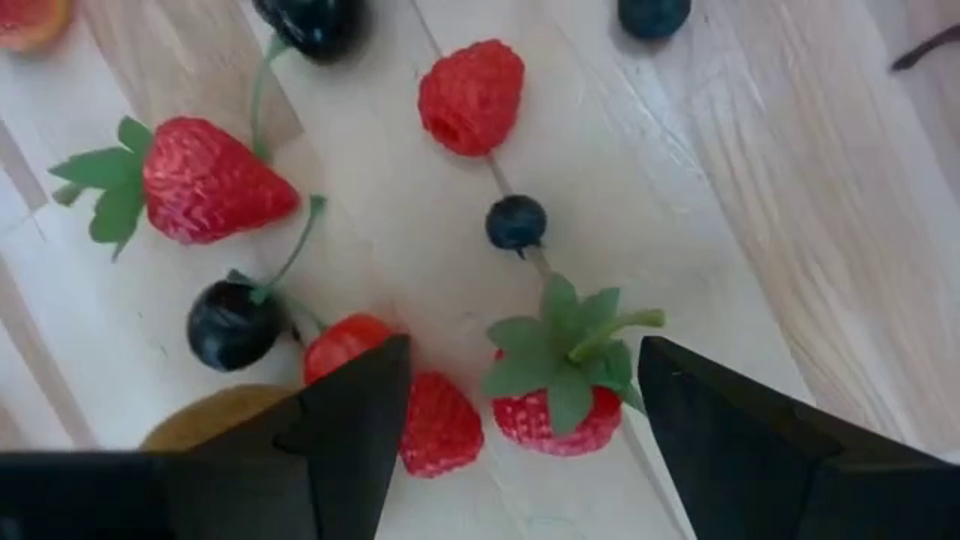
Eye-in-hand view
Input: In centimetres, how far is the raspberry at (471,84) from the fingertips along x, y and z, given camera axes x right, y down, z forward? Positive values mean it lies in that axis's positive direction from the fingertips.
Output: (-1.3, -6.0, -0.2)
